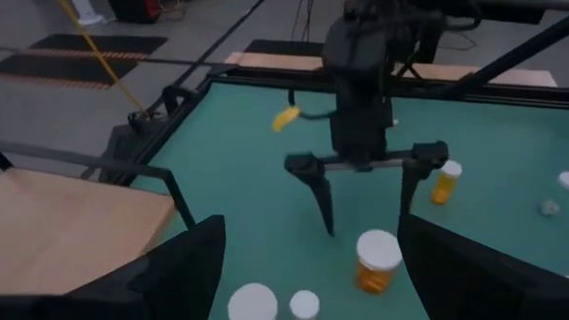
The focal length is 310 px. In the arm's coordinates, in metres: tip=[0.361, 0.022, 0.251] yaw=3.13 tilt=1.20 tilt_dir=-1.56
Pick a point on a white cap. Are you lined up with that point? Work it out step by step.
White cap: at (253, 304)
Going straight down, the gripper lands: below the image
Offset right in the image ≈ -0.049 m
Offset up in the image ≈ 0.065 m
Image right, in the arm's axes = (cos(yaw), sin(yaw)) = (cos(3.13), sin(3.13)) = (-1.000, 0.012)
Image up, in the arm's axes = (-sin(yaw), cos(yaw)) = (-0.012, -1.000)
Move = offset right * image right + offset up * image up = -0.049 * (-1.000, 0.012) + 0.065 * (-0.012, -1.000) = (0.048, -0.066) m
Target = tip + move = (0.361, 0.022) + (0.048, -0.066) = (0.409, -0.044) m
Length of the move = sqrt(0.048^2 + (-0.066)^2) = 0.082 m
Lined up (within 0.02 m)? 0.082 >= 0.02, so no
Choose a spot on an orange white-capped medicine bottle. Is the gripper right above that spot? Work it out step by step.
Orange white-capped medicine bottle: at (451, 171)
Going straight down, the gripper lands: below the image
Offset right in the image ≈ 0.191 m
Offset up in the image ≈ 0.229 m
Image right, in the arm's axes = (cos(yaw), sin(yaw)) = (cos(3.13), sin(3.13)) = (-1.000, 0.012)
Image up, in the arm's axes = (-sin(yaw), cos(yaw)) = (-0.012, -1.000)
Move = offset right * image right + offset up * image up = 0.191 * (-1.000, 0.012) + 0.229 * (-0.012, -1.000) = (-0.194, -0.227) m
Target = tip + move = (0.361, 0.022) + (-0.194, -0.227) = (0.167, -0.205) m
Length of the move = sqrt((-0.194)^2 + (-0.227)^2) = 0.299 m
Lined up (within 0.02 m)? 0.299 >= 0.02, so no
